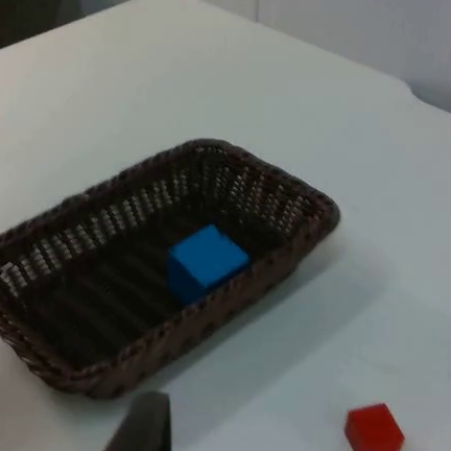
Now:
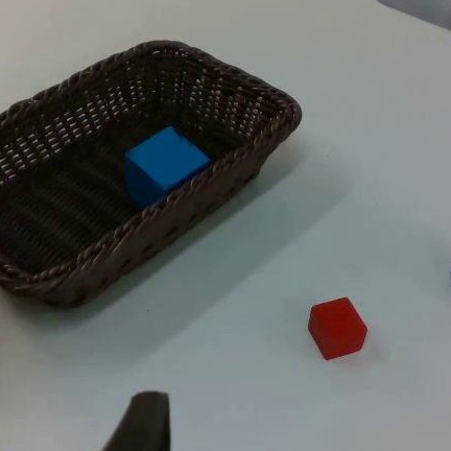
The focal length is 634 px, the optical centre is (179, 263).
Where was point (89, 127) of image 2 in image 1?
[134, 219]
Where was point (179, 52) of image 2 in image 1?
[222, 151]
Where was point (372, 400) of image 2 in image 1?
out of view
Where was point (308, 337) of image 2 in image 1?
[343, 440]
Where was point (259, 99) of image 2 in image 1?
[299, 199]
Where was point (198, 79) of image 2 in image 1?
[240, 176]
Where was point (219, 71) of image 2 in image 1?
[261, 171]
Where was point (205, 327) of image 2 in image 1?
[240, 426]
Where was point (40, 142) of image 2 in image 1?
[86, 233]
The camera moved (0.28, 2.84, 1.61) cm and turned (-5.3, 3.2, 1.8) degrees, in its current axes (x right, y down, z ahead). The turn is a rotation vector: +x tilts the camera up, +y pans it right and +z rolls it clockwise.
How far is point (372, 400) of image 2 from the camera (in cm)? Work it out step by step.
In image 1: out of view, so can't triangulate
Depth: about 42.7 cm
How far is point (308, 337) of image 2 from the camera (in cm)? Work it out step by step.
In image 1: (343, 440)
Lens distortion: small
Without the rotation = (343, 440) rotated by (5.3, -3.2, -1.8) degrees = (307, 372)
Parallax in y = 372 - 337 = 35 px
Pixels from centre = 372 - 263 = 109 px
Depth = (focal length * move down - pixels from centre * move ahead) / parallax = (634 * 2.84 - 109 * 1.61) / 35 = (1800.56 - 175.49) / 35 = 1625.07 / 35 = 46.4 cm
